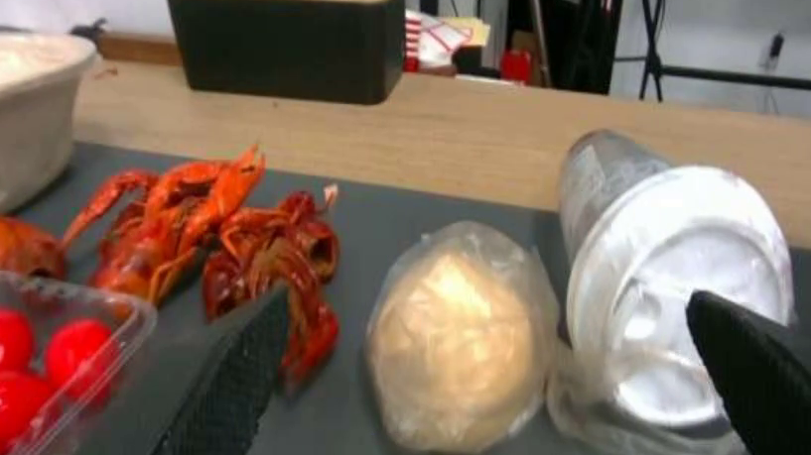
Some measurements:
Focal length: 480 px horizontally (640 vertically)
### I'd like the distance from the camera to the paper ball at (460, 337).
20.1 cm.

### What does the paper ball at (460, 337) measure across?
9.1 cm.

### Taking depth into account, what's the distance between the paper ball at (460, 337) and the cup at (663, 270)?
8.2 cm.

